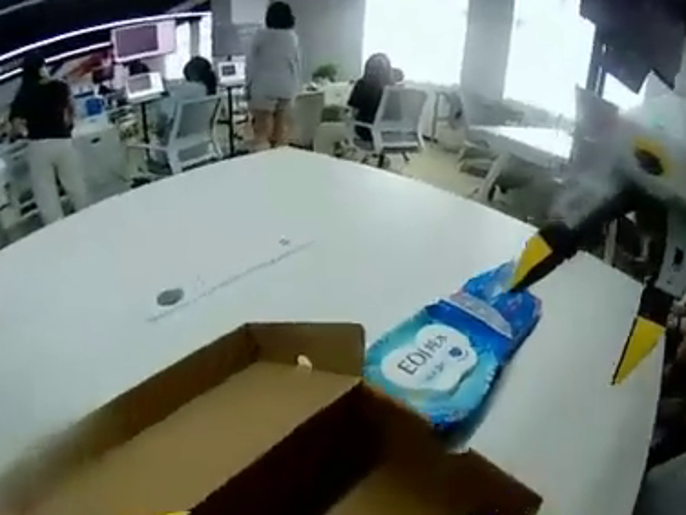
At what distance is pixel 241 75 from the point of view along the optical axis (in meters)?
3.35

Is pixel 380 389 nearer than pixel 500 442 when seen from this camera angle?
Yes

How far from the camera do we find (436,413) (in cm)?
29.8

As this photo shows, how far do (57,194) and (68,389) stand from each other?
2.45 metres

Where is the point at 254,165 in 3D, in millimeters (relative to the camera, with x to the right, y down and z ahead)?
(-244, -267, 1048)

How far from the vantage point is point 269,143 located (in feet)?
10.18

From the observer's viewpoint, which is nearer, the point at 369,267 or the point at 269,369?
the point at 269,369

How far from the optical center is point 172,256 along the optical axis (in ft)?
1.95

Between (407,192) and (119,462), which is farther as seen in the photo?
(407,192)

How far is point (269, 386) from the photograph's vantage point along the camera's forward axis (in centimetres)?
30.0

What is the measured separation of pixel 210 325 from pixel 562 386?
16.81 inches

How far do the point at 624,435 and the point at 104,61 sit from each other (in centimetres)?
701.2

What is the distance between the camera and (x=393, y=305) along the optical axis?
492 mm

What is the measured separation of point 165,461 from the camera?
22.6 cm

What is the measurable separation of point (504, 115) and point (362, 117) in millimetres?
1638

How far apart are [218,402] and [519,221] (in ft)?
2.41

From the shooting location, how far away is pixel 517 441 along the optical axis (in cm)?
31.1

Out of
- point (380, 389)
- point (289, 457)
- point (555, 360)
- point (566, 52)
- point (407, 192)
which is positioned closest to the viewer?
point (289, 457)

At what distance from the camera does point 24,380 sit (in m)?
0.34

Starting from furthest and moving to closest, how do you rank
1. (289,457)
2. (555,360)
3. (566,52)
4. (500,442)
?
(566,52), (555,360), (500,442), (289,457)

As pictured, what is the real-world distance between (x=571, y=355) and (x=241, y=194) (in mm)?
712

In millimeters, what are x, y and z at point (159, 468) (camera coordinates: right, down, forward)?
(-132, 142, 219)

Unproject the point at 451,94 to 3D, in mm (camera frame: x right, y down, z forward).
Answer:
(1222, -1950, 4074)
